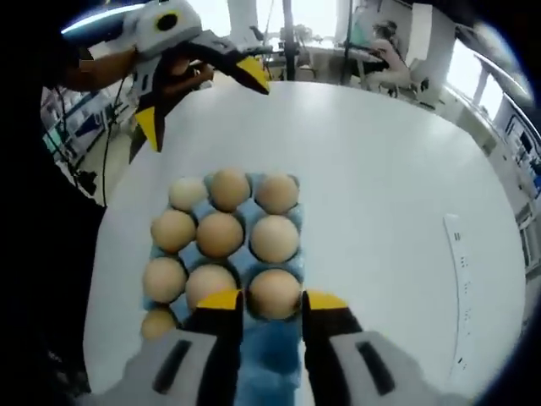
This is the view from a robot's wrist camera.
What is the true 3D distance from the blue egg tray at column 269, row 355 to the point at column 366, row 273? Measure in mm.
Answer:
119 millimeters
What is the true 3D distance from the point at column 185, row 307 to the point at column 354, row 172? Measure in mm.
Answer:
249 millimeters
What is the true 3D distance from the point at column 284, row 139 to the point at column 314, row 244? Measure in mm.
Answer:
175 millimeters
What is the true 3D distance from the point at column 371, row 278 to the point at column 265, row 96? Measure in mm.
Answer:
423 millimeters
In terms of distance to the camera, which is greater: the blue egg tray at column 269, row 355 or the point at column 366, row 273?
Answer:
the point at column 366, row 273
